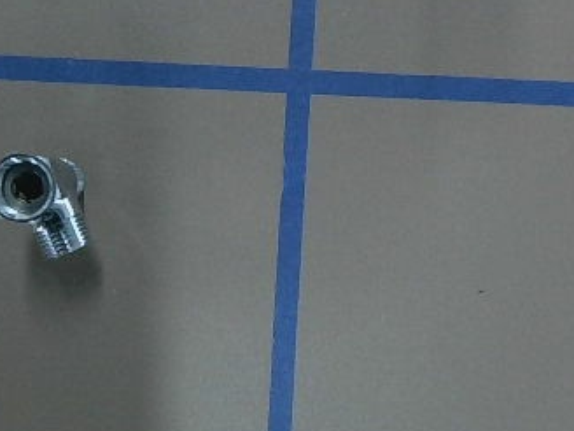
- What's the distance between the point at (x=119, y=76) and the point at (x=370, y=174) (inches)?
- Roughly 4.4 in in a straight line.
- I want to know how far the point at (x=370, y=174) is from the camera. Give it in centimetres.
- Looks like 34.1 cm.
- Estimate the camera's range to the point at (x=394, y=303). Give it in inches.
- Estimated at 13.6 in.
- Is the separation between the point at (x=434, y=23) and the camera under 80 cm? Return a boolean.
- True
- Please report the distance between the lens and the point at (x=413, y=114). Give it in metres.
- Around 0.339 m.
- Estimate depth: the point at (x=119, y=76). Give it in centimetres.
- 33.4 cm or so.
